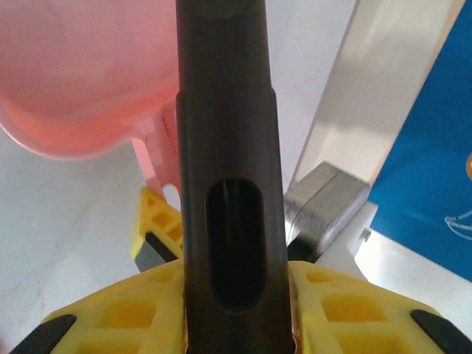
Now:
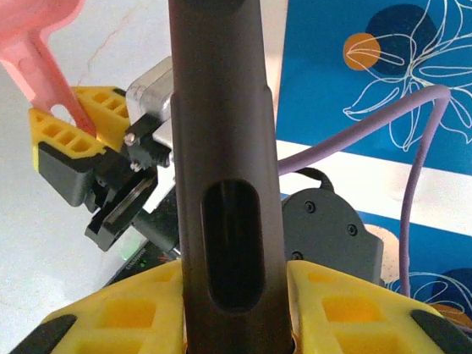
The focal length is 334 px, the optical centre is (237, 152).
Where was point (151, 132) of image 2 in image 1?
out of view
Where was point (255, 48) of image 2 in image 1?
moved
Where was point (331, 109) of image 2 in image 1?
[432, 211]
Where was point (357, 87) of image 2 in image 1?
[471, 200]
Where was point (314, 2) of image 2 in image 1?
[452, 98]
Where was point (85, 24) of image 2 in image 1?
hidden
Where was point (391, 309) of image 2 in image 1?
on the gripper
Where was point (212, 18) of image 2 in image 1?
moved
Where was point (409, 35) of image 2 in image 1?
out of view
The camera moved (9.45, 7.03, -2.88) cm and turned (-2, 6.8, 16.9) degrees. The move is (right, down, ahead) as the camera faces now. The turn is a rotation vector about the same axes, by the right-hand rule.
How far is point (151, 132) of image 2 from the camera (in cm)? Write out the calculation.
Same point in image 1: out of view, so can't triangulate
Depth by eye: about 15.7 cm
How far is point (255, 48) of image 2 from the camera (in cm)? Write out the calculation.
Same point in image 1: it moved, so can't triangulate
Depth by eye: about 7.8 cm
